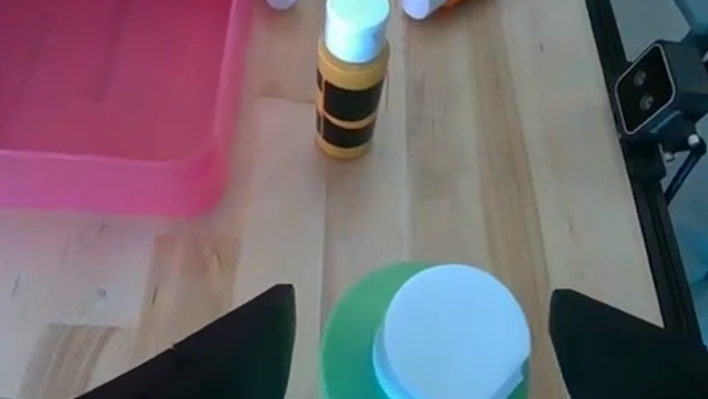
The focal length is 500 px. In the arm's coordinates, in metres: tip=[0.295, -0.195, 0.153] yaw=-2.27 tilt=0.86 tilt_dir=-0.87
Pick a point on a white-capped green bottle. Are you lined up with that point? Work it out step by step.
White-capped green bottle: at (425, 375)
Going straight down, the gripper lands at: (425, 307)
Gap right in the picture ≈ -0.006 m
Gap up in the picture ≈ -0.018 m
Picture right, in the arm's axes = (cos(yaw), sin(yaw)) = (cos(-2.27), sin(-2.27)) = (-0.644, -0.765)
Picture up, in the arm's axes = (-sin(yaw), cos(yaw)) = (0.765, -0.644)
Move = gap right · picture right + gap up · picture up = -0.006 · (-0.644, -0.765) + (-0.018) · (0.765, -0.644) = (-0.010, 0.016) m
New position = tip + move = (0.295, -0.195) + (-0.010, 0.016) = (0.285, -0.179) m
Length of the move = √((-0.010)² + 0.016²) = 0.019 m
Lined up (within 0.02 m)? 0.019 < 0.02, so yes
